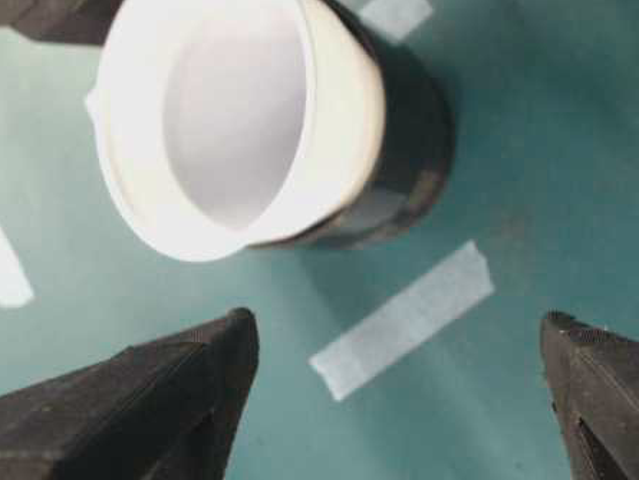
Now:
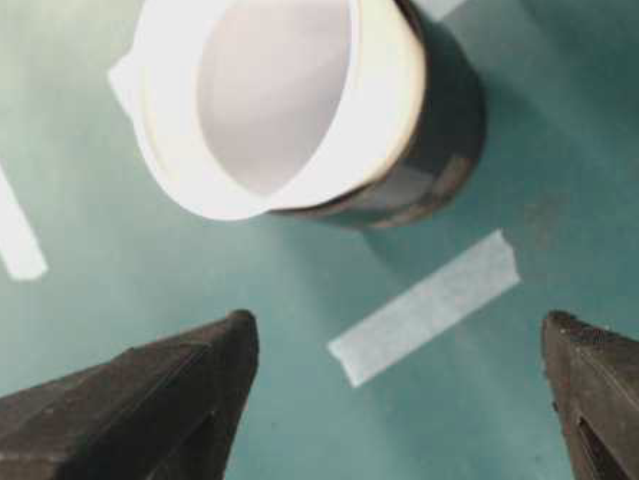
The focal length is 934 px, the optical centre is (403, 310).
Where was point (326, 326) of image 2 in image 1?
[307, 343]
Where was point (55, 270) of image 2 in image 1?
[40, 297]
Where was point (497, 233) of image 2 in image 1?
[470, 245]
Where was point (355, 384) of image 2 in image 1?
[337, 397]
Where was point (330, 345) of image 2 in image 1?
[312, 360]
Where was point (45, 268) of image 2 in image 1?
[31, 294]
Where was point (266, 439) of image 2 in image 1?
[253, 455]
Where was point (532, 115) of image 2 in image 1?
[499, 127]
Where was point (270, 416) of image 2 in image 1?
[256, 432]
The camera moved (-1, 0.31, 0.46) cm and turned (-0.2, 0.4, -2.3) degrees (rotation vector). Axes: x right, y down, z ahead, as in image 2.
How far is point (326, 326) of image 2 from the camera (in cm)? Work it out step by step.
Same point in image 1: (307, 343)
Lens distortion: small
Corrected for the turn = (307, 343) rotated by (0.2, -0.4, 2.3) degrees = (299, 336)
Disparity in x = 299 - 326 = -27 px
Pixels from centre = 299 - 403 = -104 px
Depth = (focal length · move right - pixels from centre · move ahead) / disparity = (934 · (-1) - (-104) · 0.46) / (-27) = (-934 - (-47.84)) / (-27) = -886.16 / (-27) = 32.8 cm
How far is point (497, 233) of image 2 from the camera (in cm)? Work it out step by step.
Same point in image 1: (470, 245)
Lens distortion: small
Corrected for the turn = (470, 245) rotated by (0.2, -0.4, 2.3) degrees = (466, 244)
Disparity in x = 466 - 497 = -31 px
Pixels from centre = 466 - 403 = 63 px
Depth = (focal length · move right - pixels from centre · move ahead) / disparity = (934 · (-1) - 63 · 0.46) / (-31) = (-934 - 28.98) / (-31) = -962.98 / (-31) = 31.1 cm
